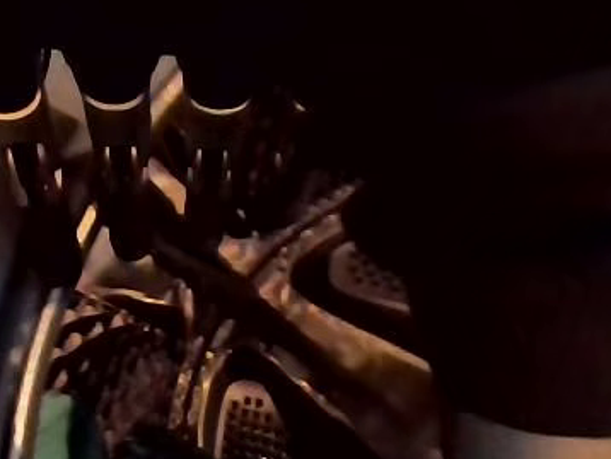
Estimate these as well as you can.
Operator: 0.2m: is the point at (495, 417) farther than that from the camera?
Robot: No
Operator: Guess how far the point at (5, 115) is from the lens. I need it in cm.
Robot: The camera is 10.7cm from the point at (5, 115).
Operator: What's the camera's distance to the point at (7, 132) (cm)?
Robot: Maybe 11.4cm.
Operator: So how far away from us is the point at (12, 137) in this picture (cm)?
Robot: 11.5cm from the camera.
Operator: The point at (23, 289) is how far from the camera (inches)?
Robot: The camera is 5.6in from the point at (23, 289).
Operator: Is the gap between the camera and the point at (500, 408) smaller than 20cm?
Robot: Yes
